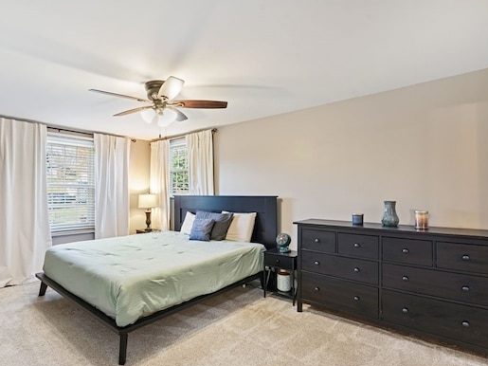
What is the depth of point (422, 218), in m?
2.625
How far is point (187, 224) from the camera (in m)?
4.750
